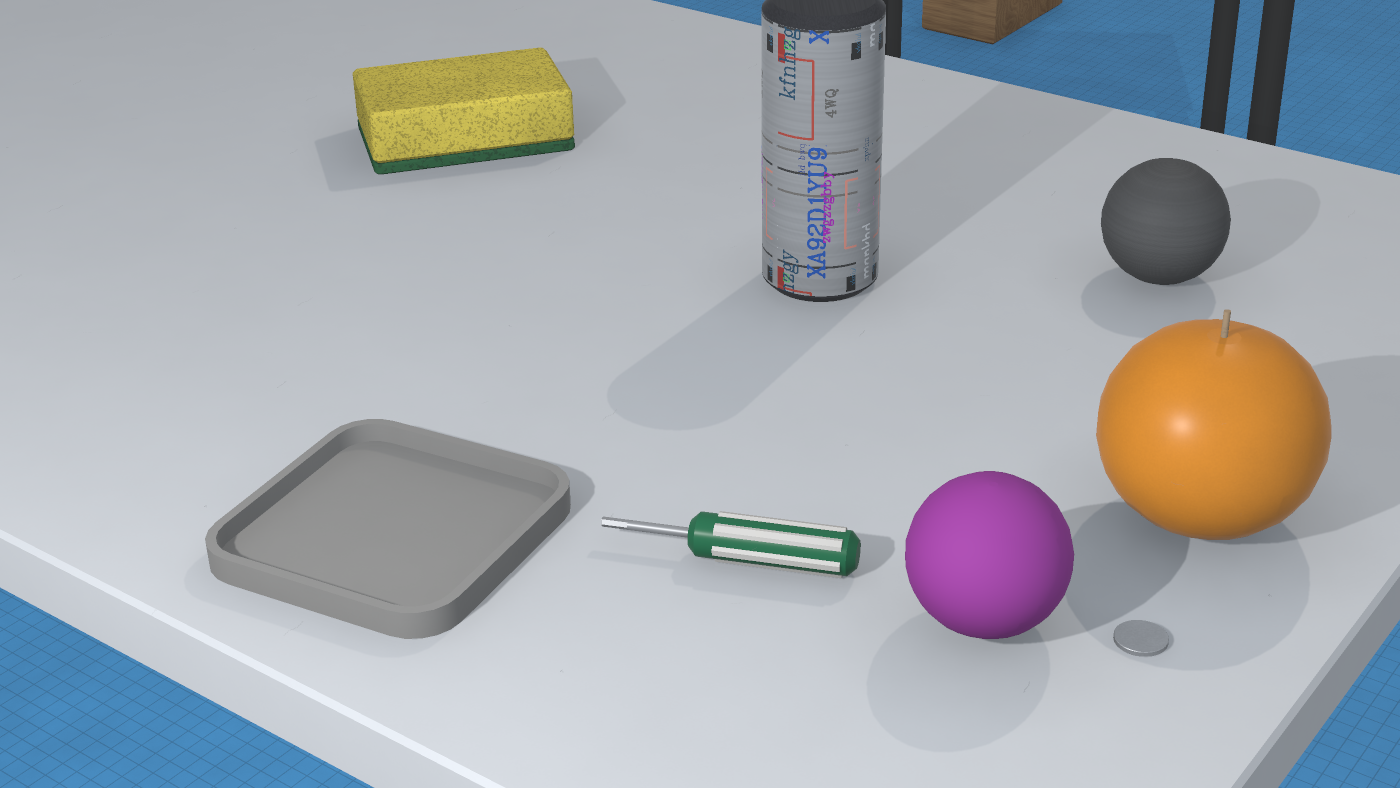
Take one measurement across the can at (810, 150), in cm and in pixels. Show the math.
Real size ≈ 5.2 cm
Opposite edges: (762, 150), (881, 150)
Size in pixels = 881 - 762 = 119 px
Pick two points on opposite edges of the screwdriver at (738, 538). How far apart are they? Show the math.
Real size ≈ 9.6 cm
Opposite edges: (601, 521), (859, 554)
Size in pixels = √((859 - 601)² + (554 - 521)²) = 260 px
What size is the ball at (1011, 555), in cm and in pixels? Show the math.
Real size ≈ 5.5 cm
Opposite edges: (905, 555), (1073, 555)
Size in pixels = 1073 - 905 = 168 px
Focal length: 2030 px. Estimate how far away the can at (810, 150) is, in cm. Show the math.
Distance from the camera = focal length × real size / size in pixels = 2030 × 5.2 / 119 = 88.7 cm
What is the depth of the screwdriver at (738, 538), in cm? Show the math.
Distance from the camera = focal length × real size / size in pixels = 2030 × 9.6 / 260 = 75.0 cm
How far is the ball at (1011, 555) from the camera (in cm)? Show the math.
Distance from the camera = focal length × real size / size in pixels = 2030 × 5.5 / 168 = 66.5 cm
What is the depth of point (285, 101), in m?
1.131
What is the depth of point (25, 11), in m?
1.268
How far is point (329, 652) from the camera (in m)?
0.696
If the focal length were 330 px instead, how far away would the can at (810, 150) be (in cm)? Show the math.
Distance from the camera = focal length × real size / size in pixels = 330 × 5.2 / 119 = 14.4 cm
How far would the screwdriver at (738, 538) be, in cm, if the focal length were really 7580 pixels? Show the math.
Distance from the camera = focal length × real size / size in pixels = 7580 × 9.6 / 260 = 279.9 cm
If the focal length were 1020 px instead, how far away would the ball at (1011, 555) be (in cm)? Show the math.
Distance from the camera = focal length × real size / size in pixels = 1020 × 5.5 / 168 = 33.4 cm
